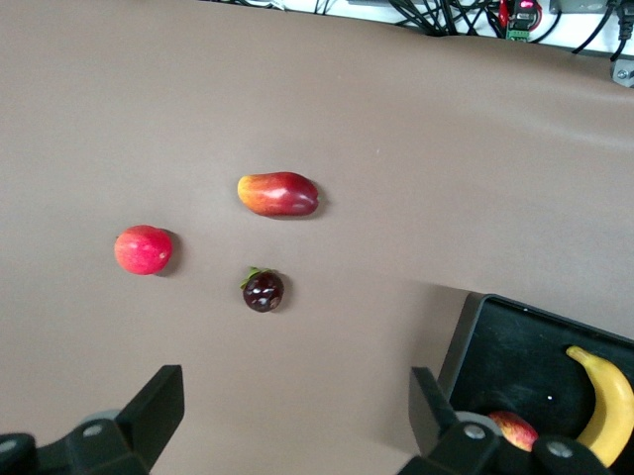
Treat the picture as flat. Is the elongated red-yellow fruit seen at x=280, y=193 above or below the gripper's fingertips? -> above
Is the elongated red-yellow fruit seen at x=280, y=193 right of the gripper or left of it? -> left
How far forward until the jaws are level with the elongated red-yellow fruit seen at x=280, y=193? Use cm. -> 37.7 cm
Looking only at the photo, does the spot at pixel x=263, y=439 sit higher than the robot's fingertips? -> no
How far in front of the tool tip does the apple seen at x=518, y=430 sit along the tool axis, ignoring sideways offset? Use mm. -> 300 mm
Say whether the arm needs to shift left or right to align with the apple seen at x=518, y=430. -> right
